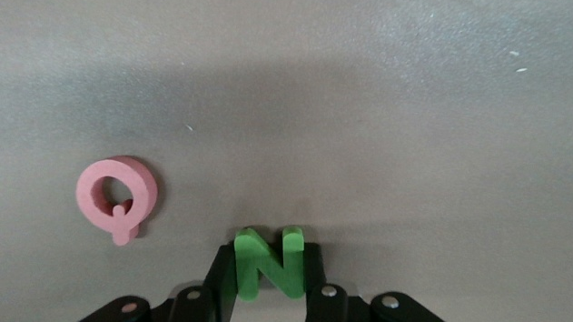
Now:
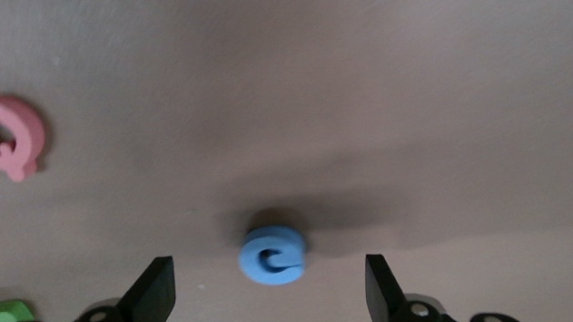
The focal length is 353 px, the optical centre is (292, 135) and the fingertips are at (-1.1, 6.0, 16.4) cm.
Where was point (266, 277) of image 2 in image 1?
out of view
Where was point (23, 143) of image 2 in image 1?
[139, 202]
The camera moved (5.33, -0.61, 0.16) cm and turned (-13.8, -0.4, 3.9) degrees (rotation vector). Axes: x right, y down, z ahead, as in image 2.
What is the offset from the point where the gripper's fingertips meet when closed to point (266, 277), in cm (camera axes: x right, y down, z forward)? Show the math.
Same point in image 1: out of view, so can't triangulate
Depth ≈ 17.1 cm
Right of the camera = (x - centre x) * depth / focal length = (266 - 292) * 17.1 / 353 = -1.3 cm
Down from the camera = (y - centre y) * depth / focal length = (277 - 135) * 17.1 / 353 = 6.9 cm
From the fingertips = (right, down, depth) - fingertips = (-1.3, 6.9, 17.1) - (-1.1, 6.0, 16.4) = (-0.2, 0.9, 0.7) cm
Is that point where the fingertips would close? maybe
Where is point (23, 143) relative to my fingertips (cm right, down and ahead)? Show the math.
Same point in image 1: (139, 202)
Lens distortion: small
With the camera's turn undone = (139, 202) rotated by (13.8, 0.4, -3.9) degrees = (147, 126)
Shift in x = 147 - 23 = 124 px
Pixels from centre = 147 - 292 = -145 px
Depth = (focal length * move right - pixels from centre * move ahead) / shift = (353 * 5.33 - (-145) * 0.16) / 124 = (1881.49 - (-23.2)) / 124 = 1904.69 / 124 = 15.4 cm
Right of the camera ≈ -12.0 cm
Down from the camera ≈ 0.4 cm
From the fingertips = (right, down, depth) - fingertips = (-12.0, 0.4, 15.4) - (-1.1, 6.0, 16.4) = (-10.9, -5.6, -1.0) cm
Is that point where the fingertips would close? no
